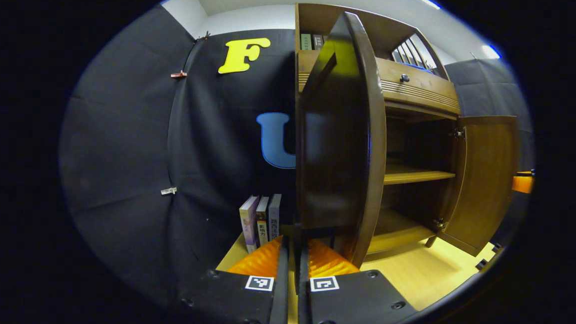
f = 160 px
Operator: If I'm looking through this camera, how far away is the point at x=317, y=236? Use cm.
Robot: The depth is 11.7 cm.
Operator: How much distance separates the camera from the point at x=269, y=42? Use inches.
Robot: Roughly 9.3 in.
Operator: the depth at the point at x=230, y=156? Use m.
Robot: 0.266 m from the camera.
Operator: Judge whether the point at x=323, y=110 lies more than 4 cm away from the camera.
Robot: Yes.
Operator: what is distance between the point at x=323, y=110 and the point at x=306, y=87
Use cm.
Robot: My estimate is 3.0 cm.
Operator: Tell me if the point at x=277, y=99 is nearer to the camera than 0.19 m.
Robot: No.
